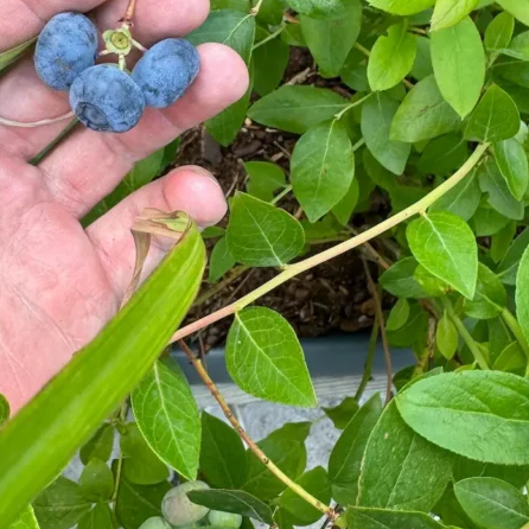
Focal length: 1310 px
Input: Ignore everything else; how wide is the ripe blue blueberry @ (x=65, y=49) (cm)?
Output: 1.8 cm.
Input: What's the distance to the ripe blue blueberry @ (x=65, y=49) from the camera position?
A: 58.9 cm
B: 116.6 cm
C: 29.8 cm
D: 15.1 cm
Output: C: 29.8 cm
Input: How far from the camera would you say the cluster of blueberries @ (x=109, y=78) is?
A: 28.4 cm
B: 16.3 cm
Output: A: 28.4 cm
Input: What would a ruler say the cluster of blueberries @ (x=109, y=78) is, lengthwise?
A: 7.3 cm
B: 32.8 cm
C: 15.5 cm
D: 3.5 cm
Output: D: 3.5 cm
